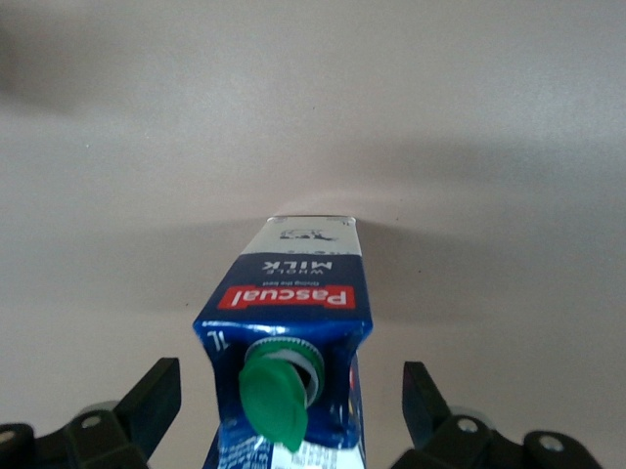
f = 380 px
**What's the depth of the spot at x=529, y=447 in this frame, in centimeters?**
roughly 9.5 cm

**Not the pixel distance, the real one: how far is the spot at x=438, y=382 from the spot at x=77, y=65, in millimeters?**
roughly 421 mm

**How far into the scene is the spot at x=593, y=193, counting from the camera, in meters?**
roughly 0.310 m

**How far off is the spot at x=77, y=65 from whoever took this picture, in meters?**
roughly 0.301 m

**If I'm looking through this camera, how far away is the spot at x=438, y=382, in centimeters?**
roughly 36.5 cm

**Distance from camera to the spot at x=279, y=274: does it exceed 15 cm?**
yep

